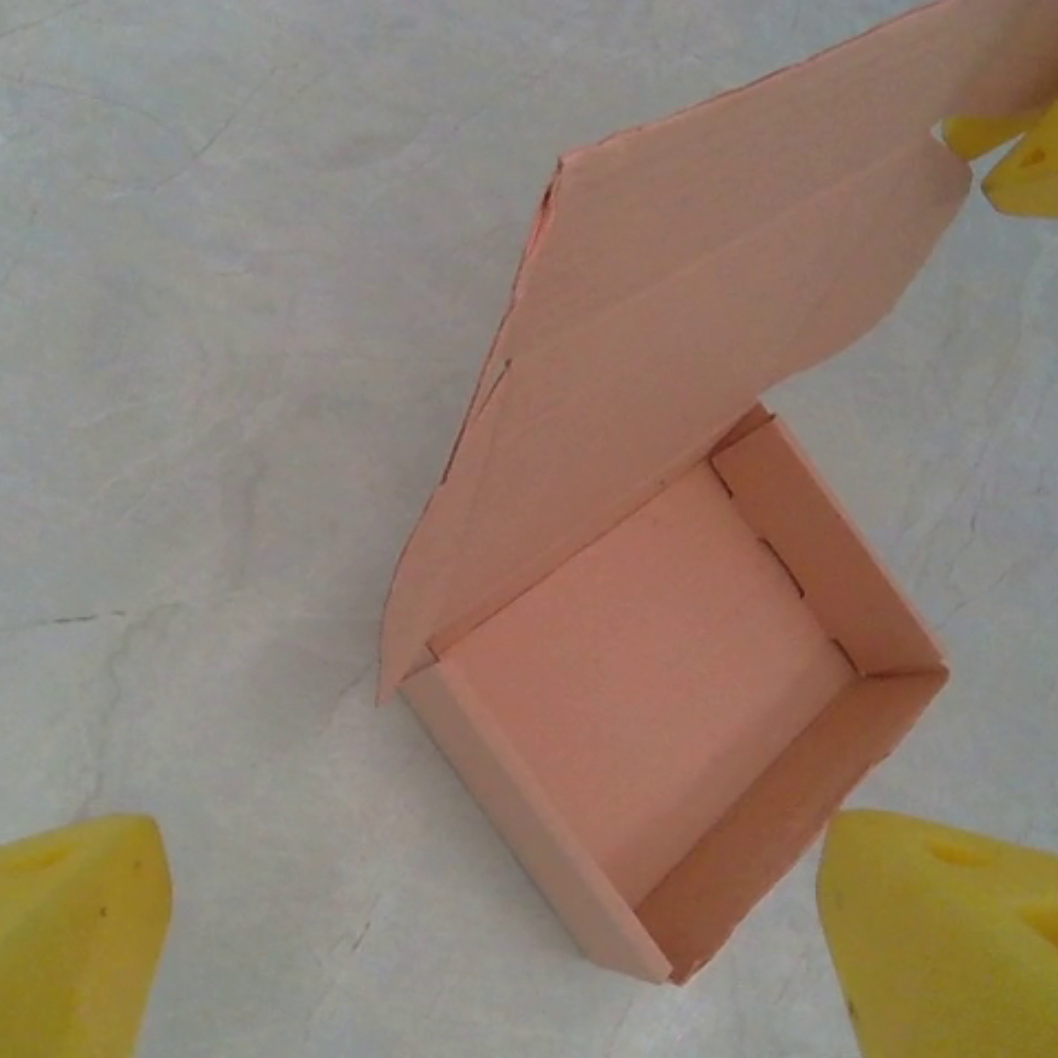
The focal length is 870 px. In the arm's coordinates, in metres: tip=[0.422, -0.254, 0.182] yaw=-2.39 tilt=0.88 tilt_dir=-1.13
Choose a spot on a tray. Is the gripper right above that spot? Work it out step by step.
Tray: pixel (653, 684)
Going straight down, the gripper lands at: (284, 867)
Offset right in the image ≈ 0.116 m
Offset up in the image ≈ 0.057 m
Image right, in the arm's axes = (cos(yaw), sin(yaw)) = (cos(-2.39), sin(-2.39)) = (-0.731, -0.683)
Image up, in the arm's axes = (-sin(yaw), cos(yaw)) = (0.683, -0.731)
Move = offset right × image right + offset up × image up = 0.116 × (-0.731, -0.683) + 0.057 × (0.683, -0.731) = (-0.046, -0.121) m
Target = tip + move = (0.422, -0.254) + (-0.046, -0.121) = (0.376, -0.375) m
Length of the move = √((-0.046)² + (-0.121)²) = 0.129 m
Lined up (within 0.02 m)? 0.129 ≥ 0.02, so no
